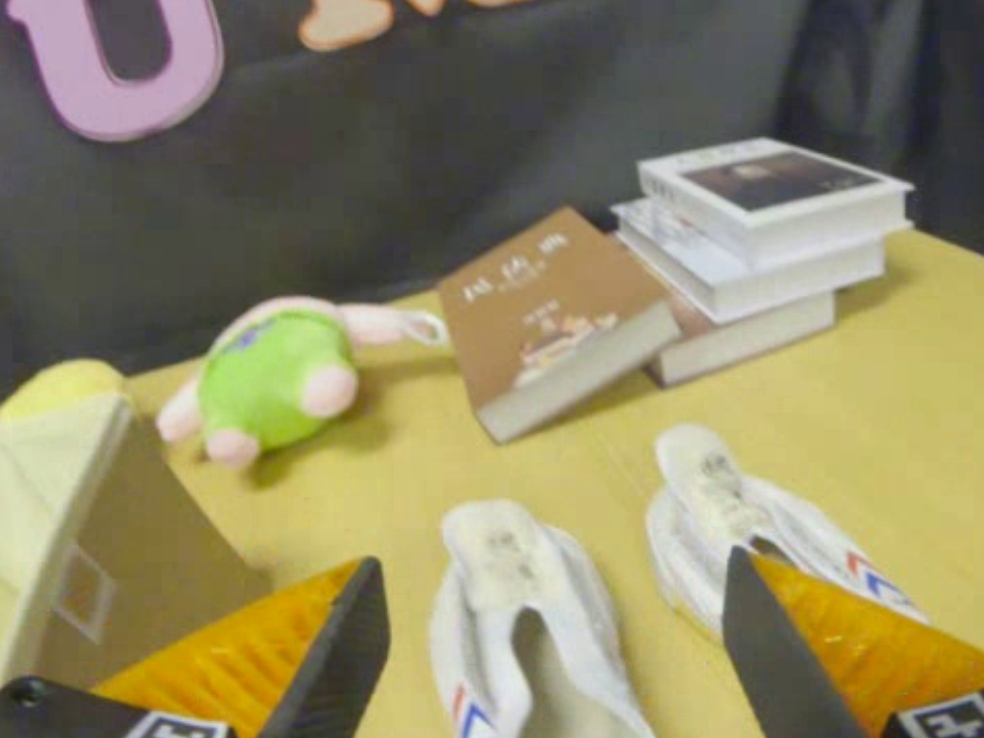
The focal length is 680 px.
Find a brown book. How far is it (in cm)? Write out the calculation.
Position in the image: (556, 307)
Edges: (462, 370), (638, 264)
Span in the image = √((638 − 462)² + (370 − 264)²) = 205 px
Actual span ≈ 17.7 cm
Distance = focal length × actual span ÷ span in the image = 680 × 17.7 ÷ 205 = 58.7 cm
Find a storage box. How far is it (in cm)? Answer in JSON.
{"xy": [59, 500], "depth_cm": 21.8}
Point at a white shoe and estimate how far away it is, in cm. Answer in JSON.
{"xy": [713, 511], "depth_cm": 30.1}
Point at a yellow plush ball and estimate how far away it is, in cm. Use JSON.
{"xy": [77, 380], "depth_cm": 49.8}
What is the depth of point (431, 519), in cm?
43.1
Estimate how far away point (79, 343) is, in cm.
83.8
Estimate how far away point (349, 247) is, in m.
0.92
